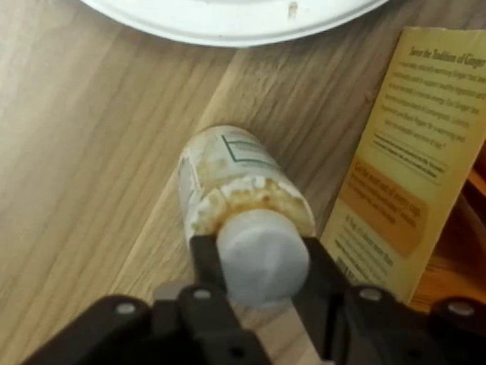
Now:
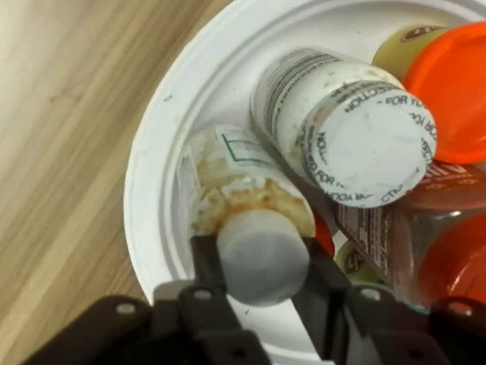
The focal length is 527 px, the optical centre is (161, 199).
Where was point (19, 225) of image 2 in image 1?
out of view
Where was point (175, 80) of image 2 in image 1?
out of view
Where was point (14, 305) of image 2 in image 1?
out of view
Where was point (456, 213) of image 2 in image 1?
out of view
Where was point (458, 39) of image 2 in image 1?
out of view
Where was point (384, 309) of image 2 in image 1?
on the gripper
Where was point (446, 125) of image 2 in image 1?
out of view
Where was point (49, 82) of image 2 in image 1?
out of view
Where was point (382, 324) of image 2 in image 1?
on the gripper
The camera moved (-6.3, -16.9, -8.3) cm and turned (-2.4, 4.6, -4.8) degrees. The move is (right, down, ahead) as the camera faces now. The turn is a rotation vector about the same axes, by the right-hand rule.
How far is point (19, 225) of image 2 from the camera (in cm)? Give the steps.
Match in image 1: out of view, so can't triangulate
Depth by eye ≈ 26.1 cm
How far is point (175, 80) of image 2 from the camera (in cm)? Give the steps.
Match in image 1: out of view, so can't triangulate
Depth by eye ≈ 21.7 cm
